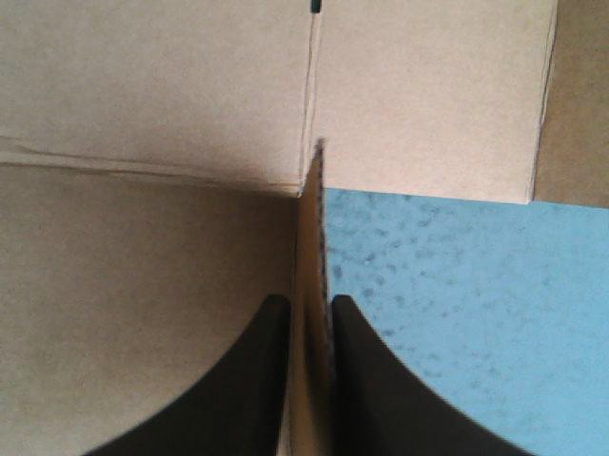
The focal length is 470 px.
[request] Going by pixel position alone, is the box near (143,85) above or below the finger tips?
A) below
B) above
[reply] B
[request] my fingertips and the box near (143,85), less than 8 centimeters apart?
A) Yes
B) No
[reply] B
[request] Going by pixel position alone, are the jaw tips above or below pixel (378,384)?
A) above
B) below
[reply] A
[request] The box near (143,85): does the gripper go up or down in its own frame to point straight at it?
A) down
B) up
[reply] B
